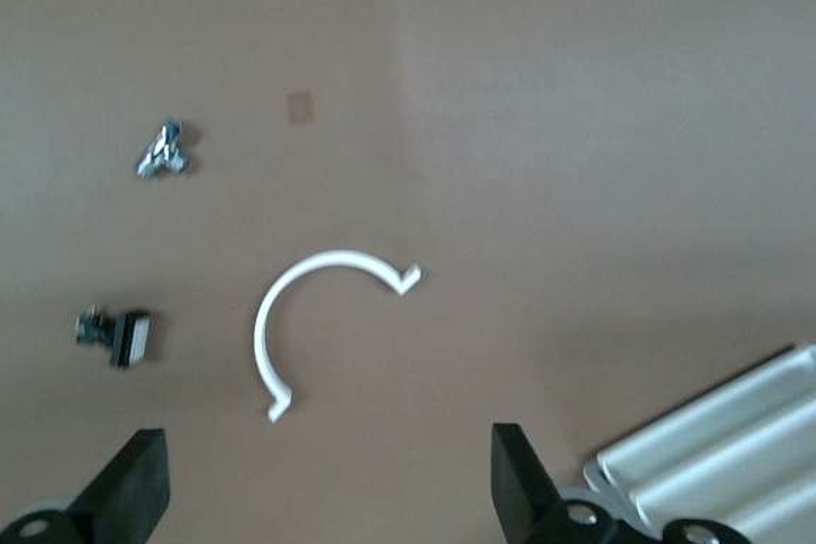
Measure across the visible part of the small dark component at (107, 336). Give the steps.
Actual size ~ 6.5 cm
Endpoints: (76, 334), (146, 340)
Size in the image = sqrt((146 - 76)**2 + (340 - 334)**2) = 70 px
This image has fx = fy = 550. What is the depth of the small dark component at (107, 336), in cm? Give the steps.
Depth = focal length * actual size / size in the image = 550 * 6.5 / 70 = 51.1 cm
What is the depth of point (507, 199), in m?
0.54
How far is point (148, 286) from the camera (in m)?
0.52
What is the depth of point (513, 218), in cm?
54.0
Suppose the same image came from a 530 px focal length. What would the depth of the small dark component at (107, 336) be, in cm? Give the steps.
Depth = focal length * actual size / size in the image = 530 * 6.5 / 70 = 49.2 cm
